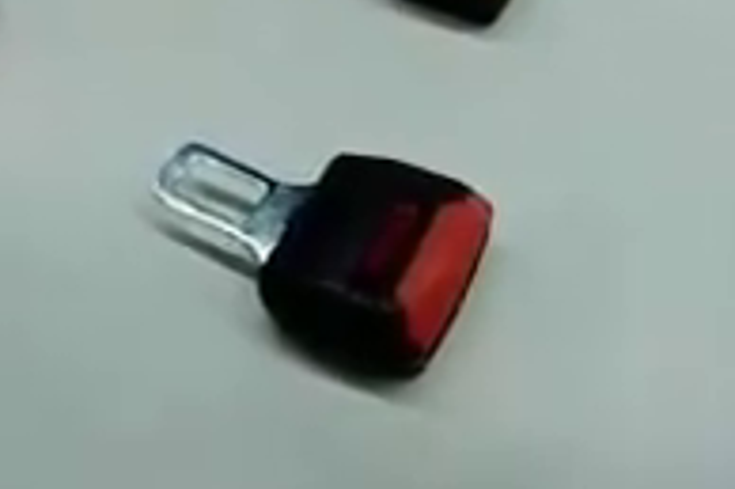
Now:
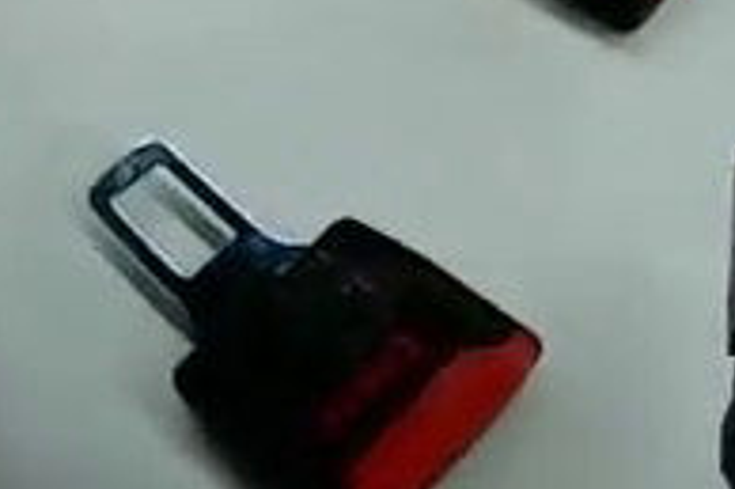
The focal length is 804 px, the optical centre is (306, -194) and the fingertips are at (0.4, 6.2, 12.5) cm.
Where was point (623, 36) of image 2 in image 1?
[485, 27]
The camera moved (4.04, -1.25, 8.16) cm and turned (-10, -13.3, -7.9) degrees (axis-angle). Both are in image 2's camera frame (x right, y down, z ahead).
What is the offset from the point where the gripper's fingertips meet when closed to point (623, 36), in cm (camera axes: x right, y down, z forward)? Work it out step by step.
Same point in image 1: (485, 27)
Lens distortion: large, but it mostly cancels out here
Without the rotation = (485, 27) rotated by (10, 13.3, 7.9) degrees = (660, -71)
Disparity in y = -71 − 36 = -107 px
Pixels from centre = -71 − (-194) = 123 px
Depth = (focal length × move down − pixels from centre × move ahead) ÷ disparity = (804 × (-1.25) − 123 × 8.16) ÷ (-107) = (-1005 − 1003.68) ÷ (-107) = -2008.68 ÷ (-107) = 18.8 cm
Right of the camera ≈ 8.0 cm
Down from the camera ≈ 5.8 cm
Offset = (right, down, depth) − fingertips = (8.0, 5.8, 18.8) − (0.4, 6.2, 12.5) = (7.6, -0.4, 6.3) cm
Between the fingers? no
